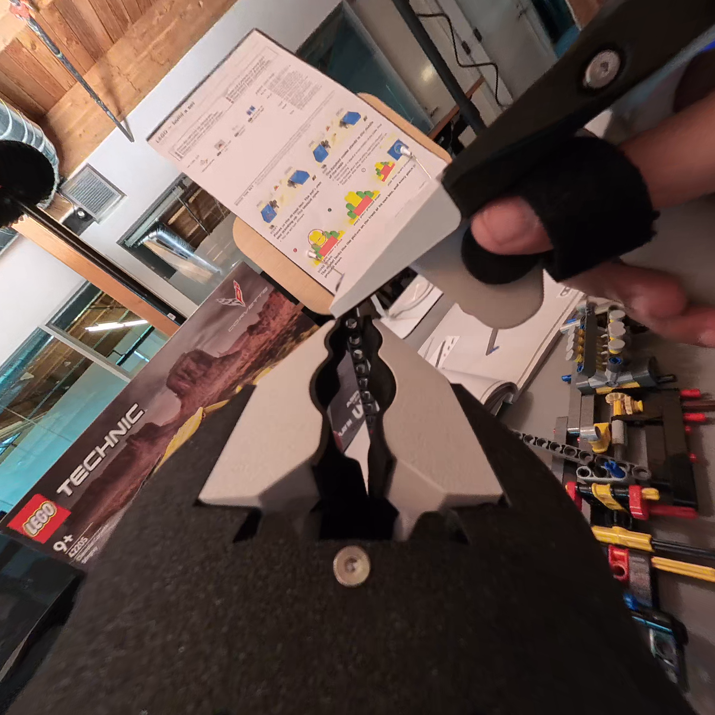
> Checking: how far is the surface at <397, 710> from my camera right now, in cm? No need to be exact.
4 centimeters.
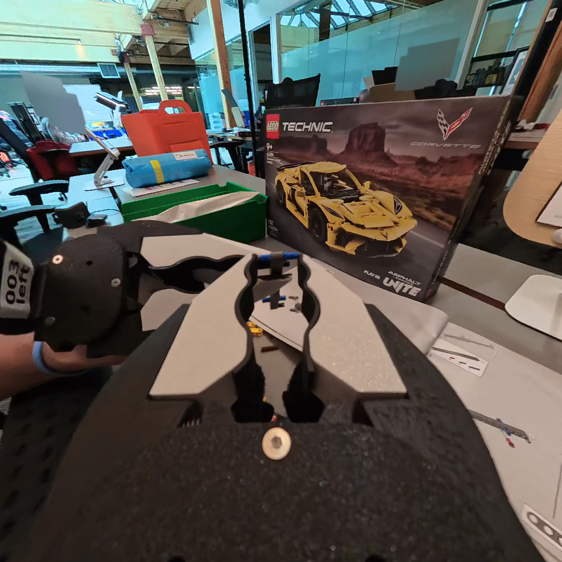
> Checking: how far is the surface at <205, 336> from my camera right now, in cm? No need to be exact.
8 centimeters.
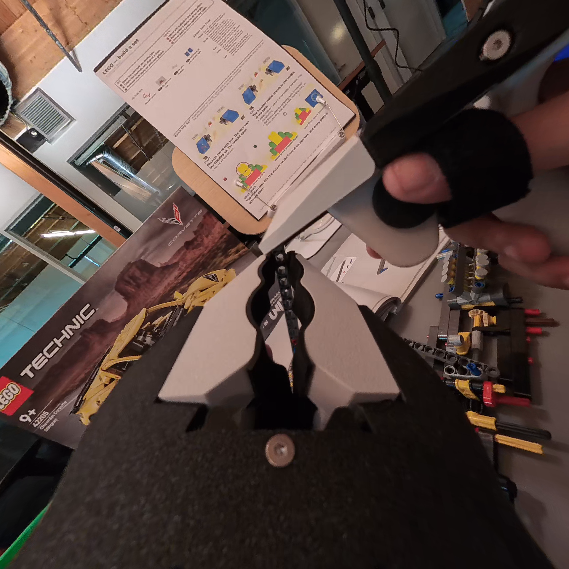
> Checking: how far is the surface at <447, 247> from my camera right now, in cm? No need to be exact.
28 centimeters.
